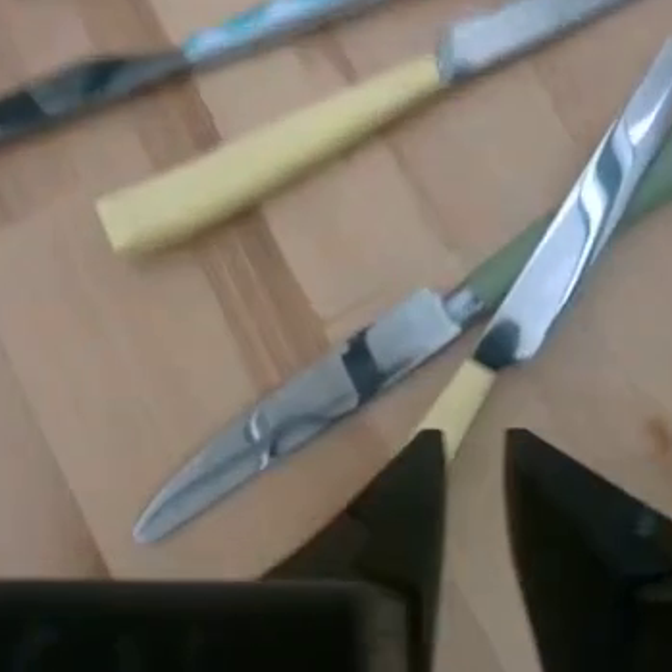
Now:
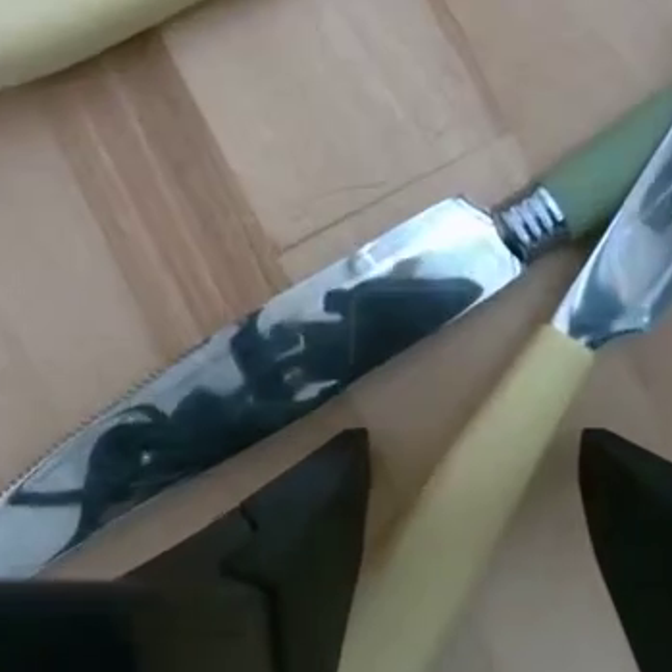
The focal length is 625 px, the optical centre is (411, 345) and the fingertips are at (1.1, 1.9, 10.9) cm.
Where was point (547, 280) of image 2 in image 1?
[472, 336]
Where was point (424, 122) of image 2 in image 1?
[406, 246]
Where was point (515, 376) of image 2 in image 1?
[446, 392]
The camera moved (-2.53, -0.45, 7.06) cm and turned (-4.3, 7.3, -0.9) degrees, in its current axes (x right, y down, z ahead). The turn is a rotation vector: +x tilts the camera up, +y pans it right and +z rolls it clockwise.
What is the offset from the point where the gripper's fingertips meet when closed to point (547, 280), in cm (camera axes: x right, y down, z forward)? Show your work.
Same point in image 1: (472, 336)
Lens distortion: small
Corrected for the turn = (472, 336) rotated by (4.3, -7.3, 0.9) degrees = (393, 289)
Shift in x = 393 - 547 = -154 px
Pixels from centre = 393 - 411 = -18 px
Depth = (focal length × move right - pixels from centre × move ahead) / shift = (625 × (-2.53) - (-18) × 7.06) / (-154) = (-1581.25 - (-127.08)) / (-154) = -1454.17 / (-154) = 9.4 cm
Right of the camera = (x - centre x) × depth / focal length = (547 - 411) × 9.4 / 625 = 2.0 cm
Down from the camera = (y - centre y) × depth / focal length = (280 - 345) × 9.4 / 625 = -1.0 cm
Offset = (right, down, depth) - fingertips = (2.0, -1.0, 9.4) - (1.1, 1.9, 10.9) = (0.9, -2.9, -1.5) cm
Between the fingers? no
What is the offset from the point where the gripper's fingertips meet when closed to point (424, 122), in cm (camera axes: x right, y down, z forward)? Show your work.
Same point in image 1: (406, 246)
Lens distortion: small
Corrected for the turn = (406, 246) rotated by (4.3, -7.3, 0.9) degrees = (327, 195)
Shift in x = 327 - 424 = -97 px
Pixels from centre = 327 - 411 = -84 px
Depth = (focal length × move right - pixels from centre × move ahead) / shift = (625 × (-2.53) - (-84) × 7.06) / (-97) = (-1581.25 - (-593.04)) / (-97) = -988.21 / (-97) = 10.2 cm
Right of the camera = (x - centre x) × depth / focal length = (424 - 411) × 10.2 / 625 = 0.2 cm
Down from the camera = (y - centre y) × depth / focal length = (122 - 345) × 10.2 / 625 = -3.6 cm
Offset = (right, down, depth) - fingertips = (0.2, -3.6, 10.2) - (1.1, 1.9, 10.9) = (-0.9, -5.5, -0.7) cm
Between the fingers? no
